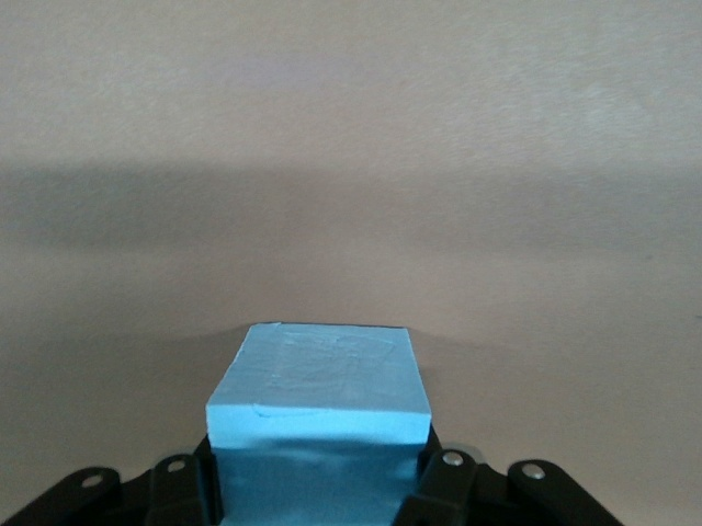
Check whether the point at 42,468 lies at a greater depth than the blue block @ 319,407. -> yes
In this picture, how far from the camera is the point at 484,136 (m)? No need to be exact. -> 0.15
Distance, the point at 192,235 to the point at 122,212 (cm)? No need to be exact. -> 3
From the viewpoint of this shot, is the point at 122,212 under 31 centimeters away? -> yes
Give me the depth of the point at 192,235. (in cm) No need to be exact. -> 16
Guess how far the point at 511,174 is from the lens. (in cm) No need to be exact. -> 15
